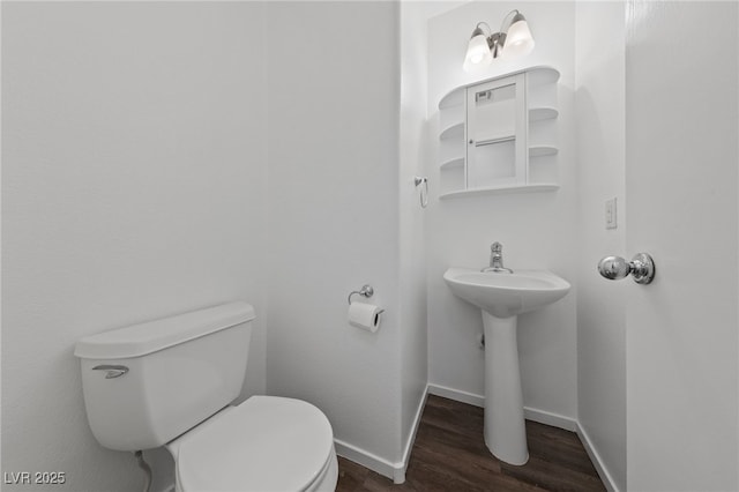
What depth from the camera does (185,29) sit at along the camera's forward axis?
0.96m

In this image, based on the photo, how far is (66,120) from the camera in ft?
2.27

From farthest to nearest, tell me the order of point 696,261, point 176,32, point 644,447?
point 176,32
point 644,447
point 696,261

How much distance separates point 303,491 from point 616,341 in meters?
1.18

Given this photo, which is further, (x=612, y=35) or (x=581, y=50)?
(x=581, y=50)

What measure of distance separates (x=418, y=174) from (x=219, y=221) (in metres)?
1.01

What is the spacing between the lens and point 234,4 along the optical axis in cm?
115

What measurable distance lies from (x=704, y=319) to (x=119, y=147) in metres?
1.34

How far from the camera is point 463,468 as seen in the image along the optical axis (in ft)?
3.58

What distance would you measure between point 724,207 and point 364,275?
3.06 ft

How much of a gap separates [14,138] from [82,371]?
61 centimetres

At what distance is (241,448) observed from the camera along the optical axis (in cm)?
71

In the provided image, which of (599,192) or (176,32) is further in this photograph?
(599,192)

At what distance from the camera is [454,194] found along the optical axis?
1506mm

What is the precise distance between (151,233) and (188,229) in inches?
4.7

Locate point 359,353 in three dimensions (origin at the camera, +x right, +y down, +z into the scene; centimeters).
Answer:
(-4, 47, 112)

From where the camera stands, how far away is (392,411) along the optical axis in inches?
41.6

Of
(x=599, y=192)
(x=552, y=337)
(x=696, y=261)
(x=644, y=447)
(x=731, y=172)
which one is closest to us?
(x=731, y=172)

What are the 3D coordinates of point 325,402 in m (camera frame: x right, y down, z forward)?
(-0.21, 0.73, 1.20)

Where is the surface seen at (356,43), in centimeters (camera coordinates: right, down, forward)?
(-6, -88, 111)

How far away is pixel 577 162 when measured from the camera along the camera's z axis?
4.32 feet

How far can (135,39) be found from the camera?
2.71 feet

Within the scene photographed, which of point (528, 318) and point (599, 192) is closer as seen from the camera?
point (599, 192)
